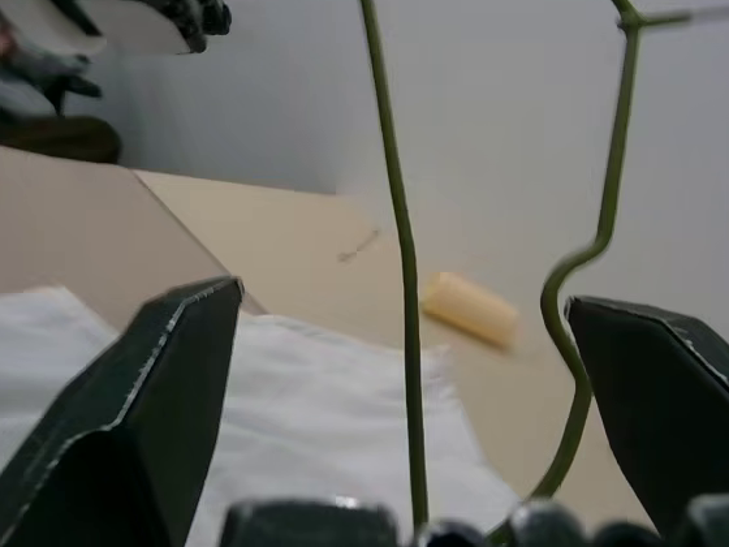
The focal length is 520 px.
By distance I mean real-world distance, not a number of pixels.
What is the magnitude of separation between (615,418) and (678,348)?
2.2 centimetres

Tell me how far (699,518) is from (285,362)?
415 mm

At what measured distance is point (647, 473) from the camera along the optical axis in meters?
0.077

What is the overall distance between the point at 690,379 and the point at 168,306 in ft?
0.242

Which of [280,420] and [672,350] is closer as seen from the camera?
[672,350]

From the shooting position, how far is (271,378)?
0.421 meters

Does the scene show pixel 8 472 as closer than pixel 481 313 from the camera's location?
Yes

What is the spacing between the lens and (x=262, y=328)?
1.584 ft

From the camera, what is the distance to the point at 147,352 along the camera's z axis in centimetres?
6.6

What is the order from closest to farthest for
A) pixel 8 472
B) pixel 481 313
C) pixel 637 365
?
pixel 8 472, pixel 637 365, pixel 481 313

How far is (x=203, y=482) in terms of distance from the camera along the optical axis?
3.05 inches

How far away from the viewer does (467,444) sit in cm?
45.6

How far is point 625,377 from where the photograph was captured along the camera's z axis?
0.083 meters

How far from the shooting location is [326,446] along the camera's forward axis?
0.375 meters

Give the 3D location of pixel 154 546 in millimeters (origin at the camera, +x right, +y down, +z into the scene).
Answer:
(-27, 34, 65)

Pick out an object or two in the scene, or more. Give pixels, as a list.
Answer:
- small yellowish block [470, 308]

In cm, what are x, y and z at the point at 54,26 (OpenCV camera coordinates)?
(-9.8, -7.8, 16.1)

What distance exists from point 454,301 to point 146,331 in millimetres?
560
